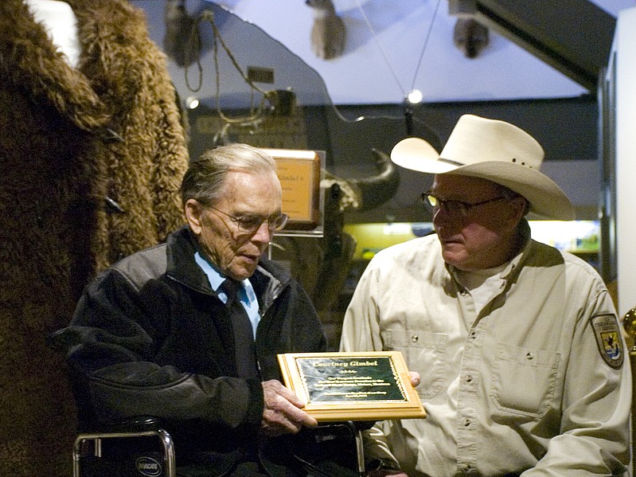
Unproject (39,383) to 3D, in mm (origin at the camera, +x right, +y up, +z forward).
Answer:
(-888, -462, 2938)

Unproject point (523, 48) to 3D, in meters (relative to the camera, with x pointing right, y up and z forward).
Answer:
(1.09, 1.00, 5.04)

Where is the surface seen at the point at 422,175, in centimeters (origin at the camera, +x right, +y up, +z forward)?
(41, 25, 374)

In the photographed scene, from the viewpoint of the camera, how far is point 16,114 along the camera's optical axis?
292 cm

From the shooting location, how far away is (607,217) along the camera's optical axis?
445 centimetres

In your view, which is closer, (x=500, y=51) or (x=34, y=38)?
(x=34, y=38)

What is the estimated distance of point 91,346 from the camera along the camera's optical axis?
2.25 metres

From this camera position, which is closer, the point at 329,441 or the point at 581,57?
the point at 329,441

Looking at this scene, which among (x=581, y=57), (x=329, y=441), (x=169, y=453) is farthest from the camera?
(x=581, y=57)

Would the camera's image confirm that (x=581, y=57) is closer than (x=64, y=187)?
No

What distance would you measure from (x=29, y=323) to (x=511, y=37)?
315 centimetres

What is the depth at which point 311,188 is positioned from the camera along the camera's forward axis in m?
3.51

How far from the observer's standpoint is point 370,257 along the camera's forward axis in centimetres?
379

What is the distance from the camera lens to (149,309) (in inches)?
94.2

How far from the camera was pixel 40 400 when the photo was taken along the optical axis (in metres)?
2.94

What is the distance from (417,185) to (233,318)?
1491 mm

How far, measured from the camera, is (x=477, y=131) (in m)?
2.87

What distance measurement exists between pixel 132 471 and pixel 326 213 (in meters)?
1.70

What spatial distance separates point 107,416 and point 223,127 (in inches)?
68.0

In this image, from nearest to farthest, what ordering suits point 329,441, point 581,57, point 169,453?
point 169,453, point 329,441, point 581,57

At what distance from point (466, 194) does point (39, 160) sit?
134cm

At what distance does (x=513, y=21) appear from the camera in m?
4.93

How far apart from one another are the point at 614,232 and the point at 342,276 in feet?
4.86
